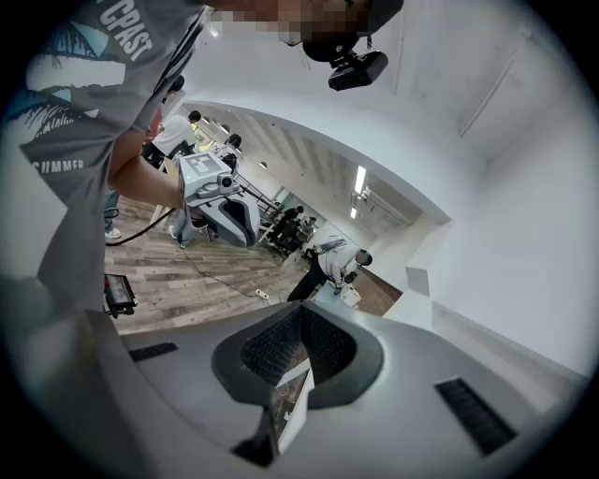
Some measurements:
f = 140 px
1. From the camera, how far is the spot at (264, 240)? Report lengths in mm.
~4338 millimeters
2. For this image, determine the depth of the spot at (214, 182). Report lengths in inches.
~8.6 inches
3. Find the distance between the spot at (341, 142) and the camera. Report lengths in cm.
~118.0 centimeters
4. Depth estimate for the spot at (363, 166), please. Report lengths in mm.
~1276 millimeters
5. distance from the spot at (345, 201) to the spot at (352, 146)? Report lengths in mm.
~4091 millimeters
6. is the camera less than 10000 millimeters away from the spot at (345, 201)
yes
